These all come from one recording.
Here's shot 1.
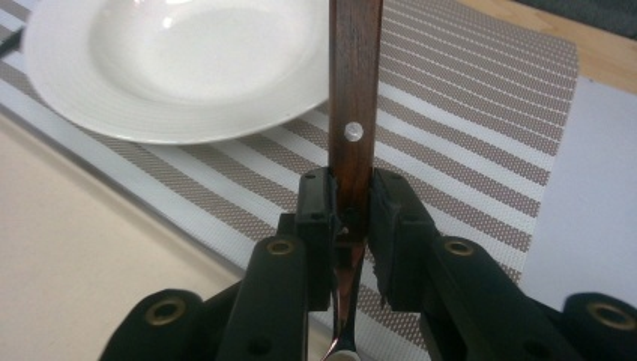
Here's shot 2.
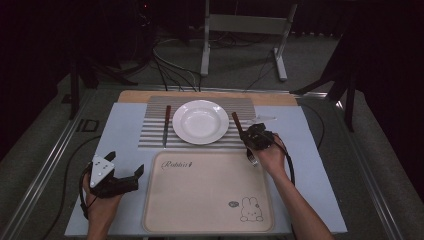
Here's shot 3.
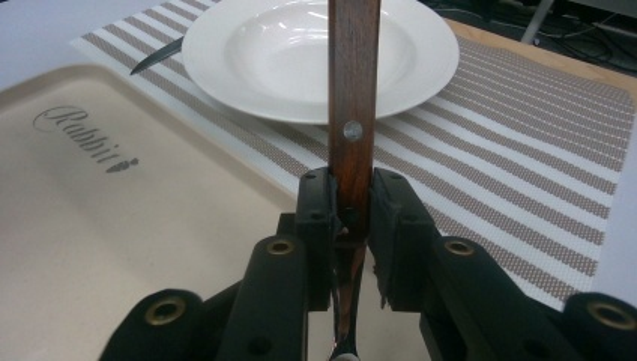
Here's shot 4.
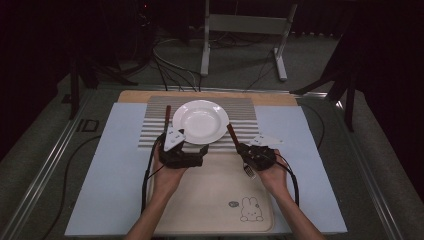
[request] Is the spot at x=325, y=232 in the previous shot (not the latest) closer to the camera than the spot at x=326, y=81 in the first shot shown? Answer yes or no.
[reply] Yes
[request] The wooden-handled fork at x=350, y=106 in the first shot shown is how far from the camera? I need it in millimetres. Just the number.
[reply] 83
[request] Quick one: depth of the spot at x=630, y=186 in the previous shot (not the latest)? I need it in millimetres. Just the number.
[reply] 209
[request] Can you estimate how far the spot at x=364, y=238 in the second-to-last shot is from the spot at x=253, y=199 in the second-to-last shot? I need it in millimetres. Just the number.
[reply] 117
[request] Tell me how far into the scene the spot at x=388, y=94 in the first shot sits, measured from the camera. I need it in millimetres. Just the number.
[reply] 217
